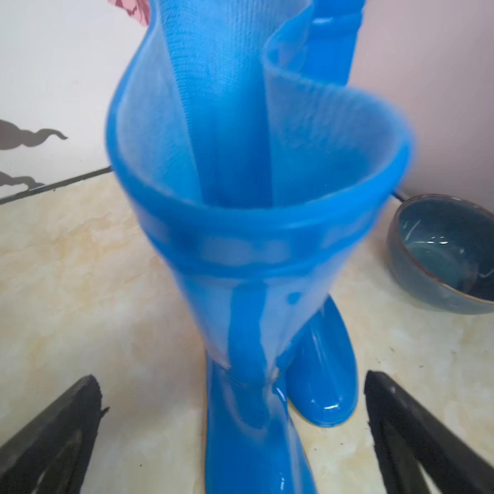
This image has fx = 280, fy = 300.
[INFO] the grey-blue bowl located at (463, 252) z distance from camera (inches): 14.0
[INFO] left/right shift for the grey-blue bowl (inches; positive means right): 11.9
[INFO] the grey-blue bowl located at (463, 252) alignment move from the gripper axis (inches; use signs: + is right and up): (11.9, -3.4)
